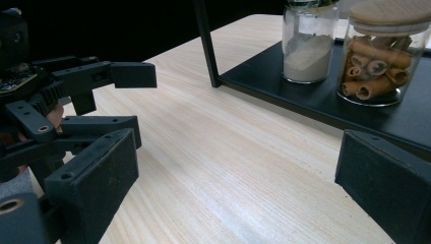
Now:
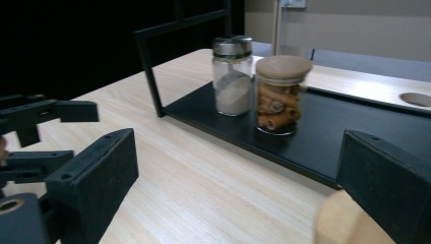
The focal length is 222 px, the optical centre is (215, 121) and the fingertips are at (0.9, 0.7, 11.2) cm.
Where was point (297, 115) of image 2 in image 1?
[405, 79]
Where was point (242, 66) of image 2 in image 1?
[323, 19]
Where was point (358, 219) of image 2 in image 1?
out of view
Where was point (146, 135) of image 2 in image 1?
[202, 107]
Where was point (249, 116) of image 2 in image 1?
[327, 84]
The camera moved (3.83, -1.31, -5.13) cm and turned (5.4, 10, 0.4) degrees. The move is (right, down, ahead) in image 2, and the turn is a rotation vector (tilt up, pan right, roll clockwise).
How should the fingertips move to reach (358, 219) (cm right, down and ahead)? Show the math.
Same point in image 1: out of view, so can't triangulate
Depth by eye ≈ 12.4 cm
Right of the camera = (x - centre x) × depth / focal length = (358 - 215) × 12.4 / 222 = 8.0 cm
Down from the camera = (y - centre y) × depth / focal length = (219 - 121) × 12.4 / 222 = 5.5 cm
Offset = (right, down, depth) - fingertips = (8.0, 5.5, 12.4) - (0.9, 0.7, 11.2) = (7.1, 4.8, 1.2) cm
Between the fingers? no
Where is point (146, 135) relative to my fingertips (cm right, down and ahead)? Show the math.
Same point in image 1: (202, 107)
Lens distortion: small
Corrected for the turn = (202, 107) rotated by (-5.4, -10, -0.4) degrees = (162, 128)
Shift in x = 162 - 146 = 16 px
Pixels from centre = 162 - 215 = -53 px
Depth = (focal length × move right - pixels from centre × move ahead) / shift = (222 × 3.83 - (-53) × (-5.13)) / 16 = (850.26 - 271.89) / 16 = 578.37 / 16 = 36.1 cm
Right of the camera = (x - centre x) × depth / focal length = (146 - 215) × 36.1 / 222 = -11.2 cm
Down from the camera = (y - centre y) × depth / focal length = (135 - 121) × 36.1 / 222 = 2.3 cm
Offset = (right, down, depth) - fingertips = (-11.2, 2.3, 36.1) - (0.9, 0.7, 11.2) = (-12.1, 1.6, 24.9) cm
Between the fingers? no
